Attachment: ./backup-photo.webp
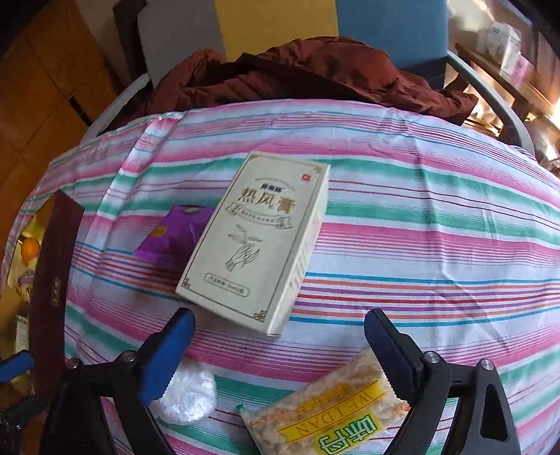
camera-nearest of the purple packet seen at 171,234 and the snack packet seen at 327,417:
The snack packet
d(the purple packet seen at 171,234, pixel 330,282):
10.7cm
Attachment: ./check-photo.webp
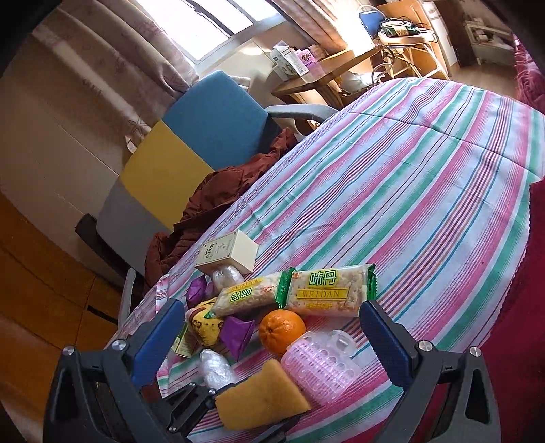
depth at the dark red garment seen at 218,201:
58.2cm
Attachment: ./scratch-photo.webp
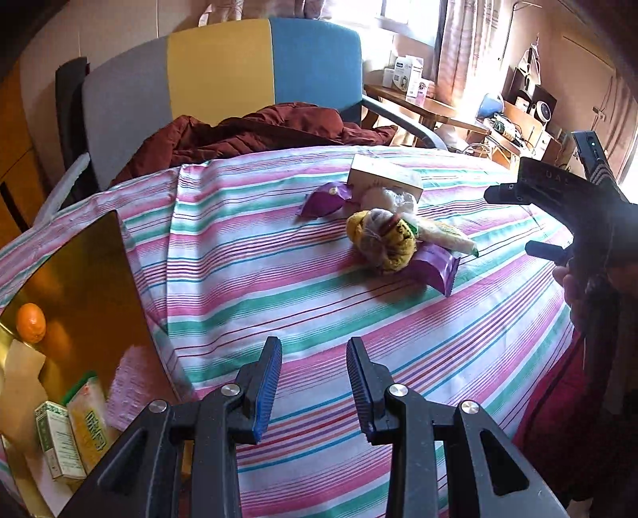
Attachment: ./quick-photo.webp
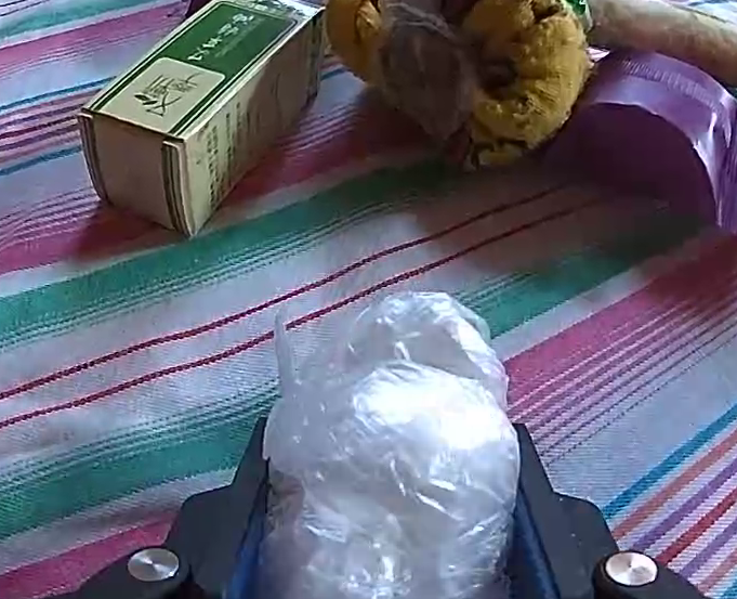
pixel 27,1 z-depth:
22.3cm
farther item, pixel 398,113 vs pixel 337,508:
Pixel 398,113
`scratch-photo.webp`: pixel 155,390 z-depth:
12.6cm
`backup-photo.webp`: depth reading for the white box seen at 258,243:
10.4cm
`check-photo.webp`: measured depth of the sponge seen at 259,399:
14.0cm
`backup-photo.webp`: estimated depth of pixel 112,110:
55.0cm
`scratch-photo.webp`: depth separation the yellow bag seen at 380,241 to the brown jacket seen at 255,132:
23.5cm
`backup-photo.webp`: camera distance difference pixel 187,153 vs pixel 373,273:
8.7cm
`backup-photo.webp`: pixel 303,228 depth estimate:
10.5cm
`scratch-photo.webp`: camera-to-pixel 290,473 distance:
12.8cm
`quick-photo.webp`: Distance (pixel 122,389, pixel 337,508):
6.3cm
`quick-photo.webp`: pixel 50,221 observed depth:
15.7cm
